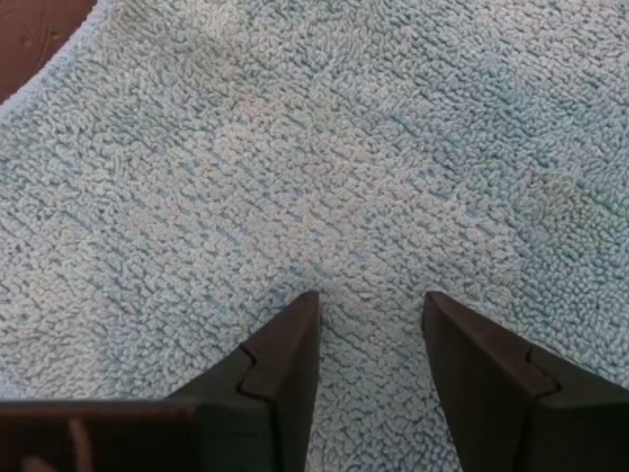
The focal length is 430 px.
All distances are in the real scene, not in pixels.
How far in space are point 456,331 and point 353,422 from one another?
4.2 centimetres

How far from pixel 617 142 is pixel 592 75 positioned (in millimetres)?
21

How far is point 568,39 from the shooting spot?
0.120 m

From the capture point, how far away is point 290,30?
0.415 feet

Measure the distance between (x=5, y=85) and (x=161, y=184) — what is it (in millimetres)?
56

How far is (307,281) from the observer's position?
4.43 inches

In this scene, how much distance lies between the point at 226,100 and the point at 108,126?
33 millimetres

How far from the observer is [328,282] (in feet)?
0.368

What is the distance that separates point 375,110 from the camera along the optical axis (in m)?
0.118

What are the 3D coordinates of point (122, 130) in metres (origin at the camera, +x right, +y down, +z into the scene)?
(-0.053, -0.029, 0.119)

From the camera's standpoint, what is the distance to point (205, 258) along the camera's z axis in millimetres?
114

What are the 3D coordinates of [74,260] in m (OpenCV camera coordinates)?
(-0.063, 0.006, 0.114)

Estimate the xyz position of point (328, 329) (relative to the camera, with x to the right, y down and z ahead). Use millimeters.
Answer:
(4, 25, 111)

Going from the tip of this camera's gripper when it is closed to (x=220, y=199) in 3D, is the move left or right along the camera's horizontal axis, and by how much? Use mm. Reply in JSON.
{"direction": "left", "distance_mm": 41}

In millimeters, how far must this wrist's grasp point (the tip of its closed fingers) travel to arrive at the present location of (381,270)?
12

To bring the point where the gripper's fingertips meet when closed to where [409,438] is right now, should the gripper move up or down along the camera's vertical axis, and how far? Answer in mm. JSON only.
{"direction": "down", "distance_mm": 31}

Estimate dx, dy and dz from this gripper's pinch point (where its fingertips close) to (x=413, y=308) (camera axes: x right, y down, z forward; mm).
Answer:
(11, -1, 2)

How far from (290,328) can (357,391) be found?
37 millimetres

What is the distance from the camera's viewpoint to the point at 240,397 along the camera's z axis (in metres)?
0.058

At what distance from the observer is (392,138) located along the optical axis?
11.7 centimetres

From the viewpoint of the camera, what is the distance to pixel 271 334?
8.0 cm
